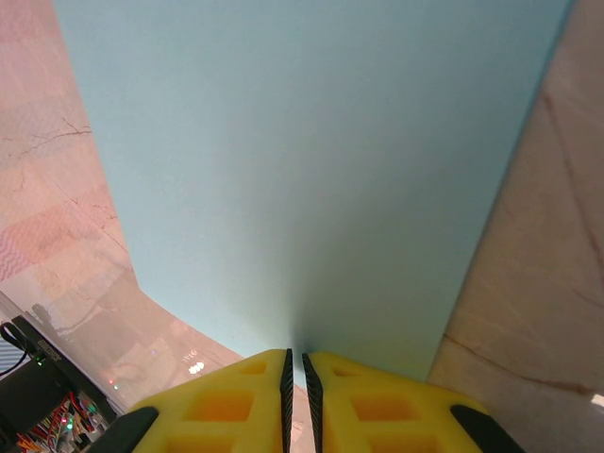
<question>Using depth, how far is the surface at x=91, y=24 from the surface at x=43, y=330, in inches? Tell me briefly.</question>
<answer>The real-world distance between the surface at x=91, y=24 and the surface at x=43, y=330 is approximately 16.9in.</answer>
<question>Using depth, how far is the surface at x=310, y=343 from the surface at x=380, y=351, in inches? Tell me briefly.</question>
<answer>The real-world distance between the surface at x=310, y=343 and the surface at x=380, y=351 is approximately 0.8in.</answer>
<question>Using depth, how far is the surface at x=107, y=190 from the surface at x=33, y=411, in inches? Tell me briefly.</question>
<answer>The real-world distance between the surface at x=107, y=190 and the surface at x=33, y=411 is approximately 15.7in.</answer>
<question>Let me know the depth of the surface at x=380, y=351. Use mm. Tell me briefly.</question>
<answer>Relative to the camera, the surface at x=380, y=351 sits at a depth of 74mm.</answer>
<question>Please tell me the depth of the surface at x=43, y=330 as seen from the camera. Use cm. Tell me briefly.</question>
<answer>Seen from the camera, the surface at x=43, y=330 lies at a depth of 40.0cm.</answer>
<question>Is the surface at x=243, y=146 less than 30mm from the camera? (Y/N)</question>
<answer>N</answer>
